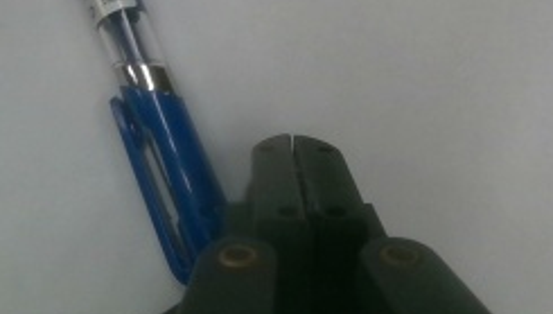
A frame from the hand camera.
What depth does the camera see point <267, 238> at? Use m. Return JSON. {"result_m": 0.071}
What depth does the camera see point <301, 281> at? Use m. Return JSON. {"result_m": 0.072}
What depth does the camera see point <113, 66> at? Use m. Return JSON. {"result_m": 0.109}
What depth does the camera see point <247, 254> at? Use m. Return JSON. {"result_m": 0.066}
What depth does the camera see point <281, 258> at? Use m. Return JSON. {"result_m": 0.071}
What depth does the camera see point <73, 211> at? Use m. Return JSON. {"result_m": 0.103}
